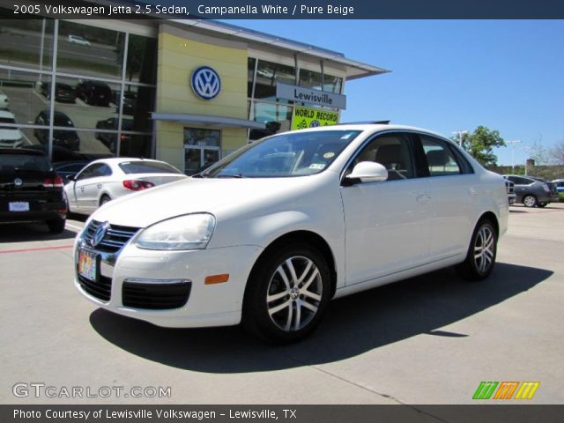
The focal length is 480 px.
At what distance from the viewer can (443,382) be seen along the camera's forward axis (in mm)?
2934

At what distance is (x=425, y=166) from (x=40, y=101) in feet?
51.9

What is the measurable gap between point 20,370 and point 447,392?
2.63 m

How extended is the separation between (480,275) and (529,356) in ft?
7.11

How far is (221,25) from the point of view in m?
19.0

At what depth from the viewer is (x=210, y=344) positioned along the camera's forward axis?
3498 millimetres

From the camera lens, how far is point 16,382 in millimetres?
2881

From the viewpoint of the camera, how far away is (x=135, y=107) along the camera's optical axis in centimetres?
1916

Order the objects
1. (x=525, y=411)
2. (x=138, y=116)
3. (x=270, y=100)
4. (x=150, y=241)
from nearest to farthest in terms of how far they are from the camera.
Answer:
(x=525, y=411) → (x=150, y=241) → (x=138, y=116) → (x=270, y=100)

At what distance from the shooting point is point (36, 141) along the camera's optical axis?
16594 millimetres

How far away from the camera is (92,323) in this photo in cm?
388

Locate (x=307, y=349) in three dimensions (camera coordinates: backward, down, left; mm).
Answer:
(-3420, 982, -185)

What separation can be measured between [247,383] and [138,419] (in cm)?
65

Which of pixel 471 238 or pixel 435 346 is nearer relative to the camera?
pixel 435 346

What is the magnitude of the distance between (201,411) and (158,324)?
2.54 ft

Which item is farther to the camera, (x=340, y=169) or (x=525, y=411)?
(x=340, y=169)

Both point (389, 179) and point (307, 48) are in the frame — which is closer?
point (389, 179)

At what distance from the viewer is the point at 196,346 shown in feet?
11.3

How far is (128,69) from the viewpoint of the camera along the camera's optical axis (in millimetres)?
18578

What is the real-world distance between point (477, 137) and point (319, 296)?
70.7 m

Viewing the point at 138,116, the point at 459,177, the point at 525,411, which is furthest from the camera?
the point at 138,116

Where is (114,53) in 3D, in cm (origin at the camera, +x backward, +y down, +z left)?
(-1814, -597, 634)

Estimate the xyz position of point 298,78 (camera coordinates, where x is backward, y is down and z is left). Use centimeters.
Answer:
(-2350, -649, -80)
